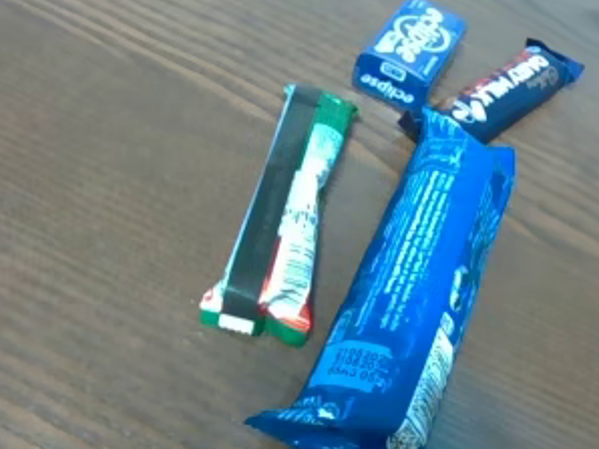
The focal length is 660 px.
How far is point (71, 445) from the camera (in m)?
0.199
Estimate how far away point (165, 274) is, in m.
0.243
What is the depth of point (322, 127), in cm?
28.4
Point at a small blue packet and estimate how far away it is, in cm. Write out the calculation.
Location: (405, 57)
Endpoints: (379, 36), (440, 70)
Span in pixels = √((440 − 379)² + (70 − 36)²) = 70 px
Physical span ≈ 3.7 cm
Distance = focal length × physical span ÷ span in pixels = 660 × 3.7 ÷ 70 = 34.9 cm
